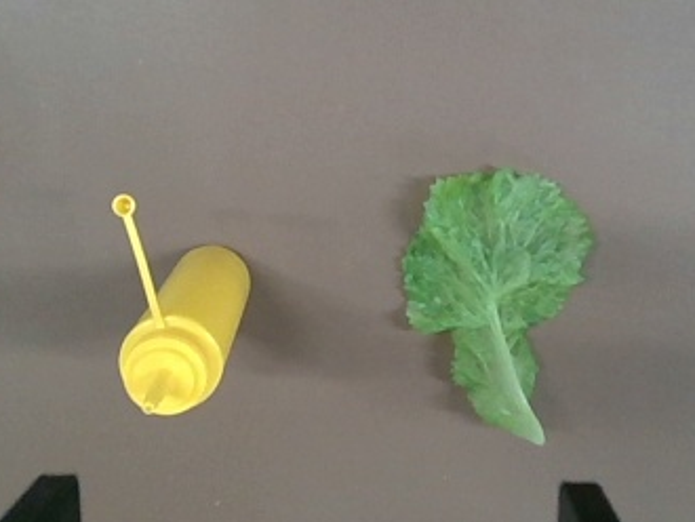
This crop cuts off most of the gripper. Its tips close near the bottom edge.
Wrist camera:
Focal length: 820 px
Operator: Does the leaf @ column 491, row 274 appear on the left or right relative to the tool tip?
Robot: right
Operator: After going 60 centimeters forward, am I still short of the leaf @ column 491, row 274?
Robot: no
